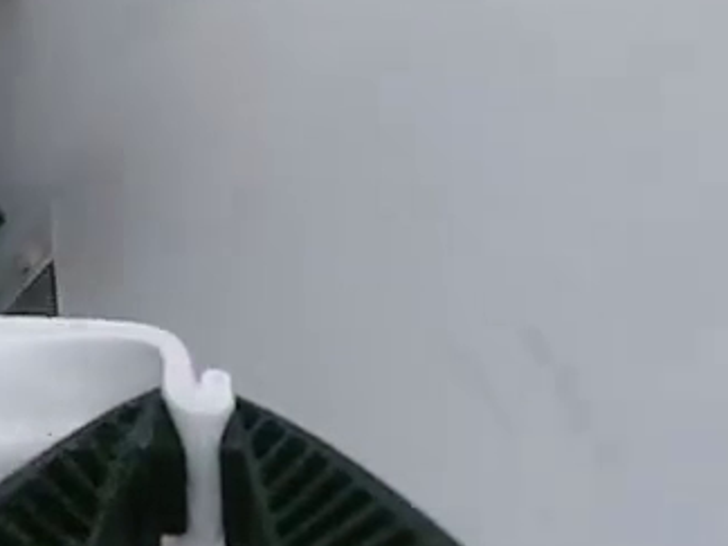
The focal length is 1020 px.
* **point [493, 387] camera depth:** 40.6cm
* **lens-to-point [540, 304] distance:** 39.7cm
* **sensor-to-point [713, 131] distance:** 35.6cm
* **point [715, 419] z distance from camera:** 33.7cm
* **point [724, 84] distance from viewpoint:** 35.7cm
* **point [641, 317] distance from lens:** 36.3cm
